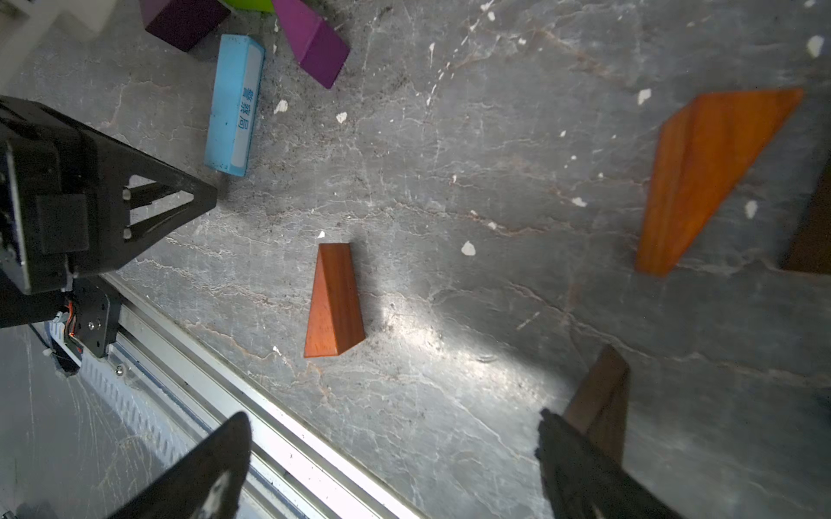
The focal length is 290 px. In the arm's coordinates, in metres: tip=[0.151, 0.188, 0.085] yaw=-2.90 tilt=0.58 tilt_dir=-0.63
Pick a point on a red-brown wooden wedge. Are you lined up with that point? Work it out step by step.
Red-brown wooden wedge: at (334, 305)
Where the gripper would land: (455, 352)
Offset right in the image ≈ -0.063 m
Offset up in the image ≈ 0.024 m
Image right, in the arm's axes = (cos(yaw), sin(yaw)) = (cos(-2.90), sin(-2.90)) = (-0.971, -0.239)
Image up, in the arm's axes = (-sin(yaw), cos(yaw)) = (0.239, -0.971)
Move = offset right × image right + offset up × image up = -0.063 × (-0.971, -0.239) + 0.024 × (0.239, -0.971) = (0.067, -0.008) m
Target = tip + move = (0.151, 0.188) + (0.067, -0.008) = (0.218, 0.180) m
Length of the move = √(0.067² + (-0.008)²) = 0.067 m
Lined up (within 0.02 m)? 0.067 ≥ 0.02, so no
